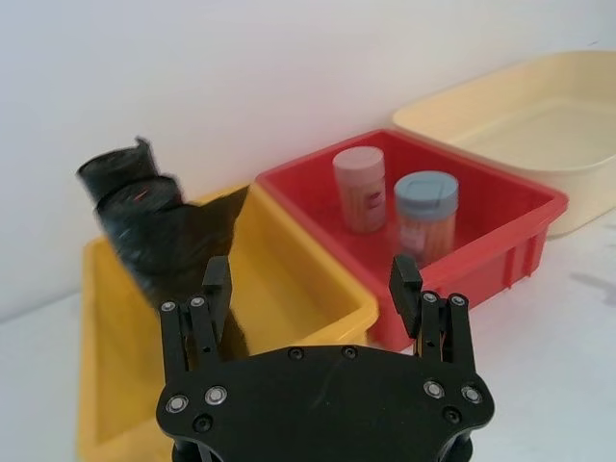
distance from camera to the surface at column 97, row 16 - 0.338 meters
distance from camera to the surface at column 597, row 253 - 0.328 meters
distance from camera to the surface at column 70, row 98 - 0.355 meters
